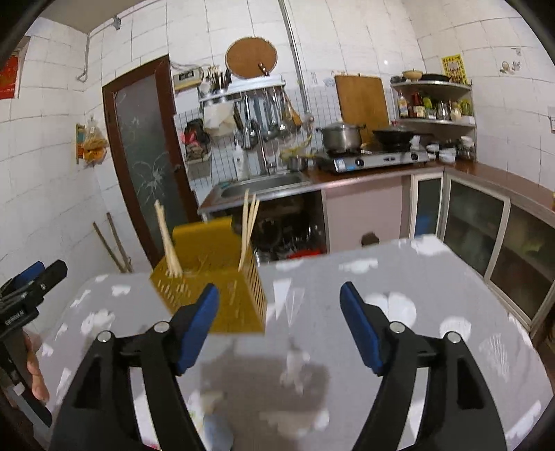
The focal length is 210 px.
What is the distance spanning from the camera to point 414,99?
124.4 centimetres

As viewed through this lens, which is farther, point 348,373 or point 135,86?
point 135,86

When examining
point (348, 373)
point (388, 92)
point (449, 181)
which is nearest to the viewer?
point (348, 373)

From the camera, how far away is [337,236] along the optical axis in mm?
1193

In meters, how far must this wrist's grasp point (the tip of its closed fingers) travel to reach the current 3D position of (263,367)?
0.196

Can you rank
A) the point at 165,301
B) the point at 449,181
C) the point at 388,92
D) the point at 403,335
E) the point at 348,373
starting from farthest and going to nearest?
the point at 388,92 → the point at 449,181 → the point at 165,301 → the point at 348,373 → the point at 403,335

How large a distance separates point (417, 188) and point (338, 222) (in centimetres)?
55.7

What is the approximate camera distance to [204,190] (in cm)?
152.2

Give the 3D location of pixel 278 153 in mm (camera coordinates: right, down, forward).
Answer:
(1, -525, 1441)

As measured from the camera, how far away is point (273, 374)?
0.235m

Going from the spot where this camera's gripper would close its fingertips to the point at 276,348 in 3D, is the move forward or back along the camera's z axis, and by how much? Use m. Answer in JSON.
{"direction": "forward", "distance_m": 0.145}

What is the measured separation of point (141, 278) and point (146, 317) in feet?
0.575

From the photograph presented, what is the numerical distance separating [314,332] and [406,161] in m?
1.223

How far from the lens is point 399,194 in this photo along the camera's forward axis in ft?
3.834

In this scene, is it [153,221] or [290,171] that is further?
[153,221]

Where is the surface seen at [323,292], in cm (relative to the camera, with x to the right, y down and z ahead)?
(8.0, 11.4, 36.1)

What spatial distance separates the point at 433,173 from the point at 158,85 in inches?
79.50

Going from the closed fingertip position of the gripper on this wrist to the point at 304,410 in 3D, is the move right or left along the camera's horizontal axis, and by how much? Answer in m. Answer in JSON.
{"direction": "right", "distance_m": 0.029}

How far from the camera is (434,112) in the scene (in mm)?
1180

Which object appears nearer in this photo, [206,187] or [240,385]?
[240,385]

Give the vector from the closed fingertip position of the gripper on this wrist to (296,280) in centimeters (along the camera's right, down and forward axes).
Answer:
(3.3, 6.4, 27.2)

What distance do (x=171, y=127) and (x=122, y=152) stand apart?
49.3 centimetres

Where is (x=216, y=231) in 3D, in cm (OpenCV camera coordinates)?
(-9.4, 0.5, 31.7)

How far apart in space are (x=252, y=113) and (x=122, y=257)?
1.631m

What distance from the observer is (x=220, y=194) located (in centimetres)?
117.1

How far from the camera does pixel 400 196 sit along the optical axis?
1175 mm

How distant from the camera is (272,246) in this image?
1.379 m
